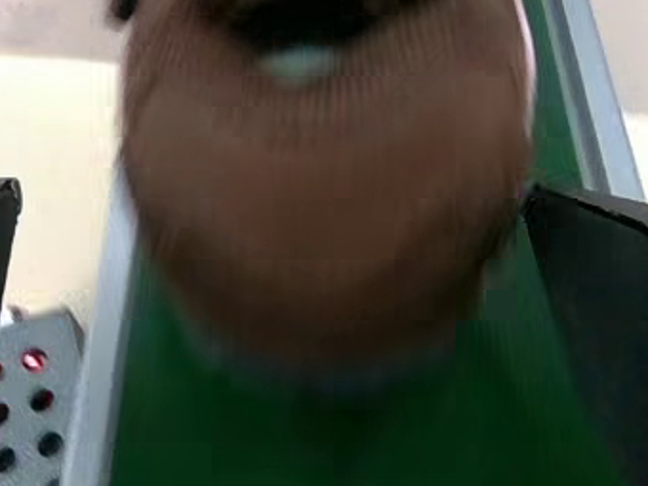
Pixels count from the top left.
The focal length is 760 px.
distance from pixel x=479, y=201 to the dark-brown shoe at x=317, y=92 (centimetres): 2.3
estimated depth of pixel x=479, y=201 (centimetres): 9.2
pixel x=347, y=141 / pixel x=248, y=199 distance (centimetres): 1.3
spatial distance pixel x=486, y=39 to pixel x=319, y=147 (centimetres): 2.6
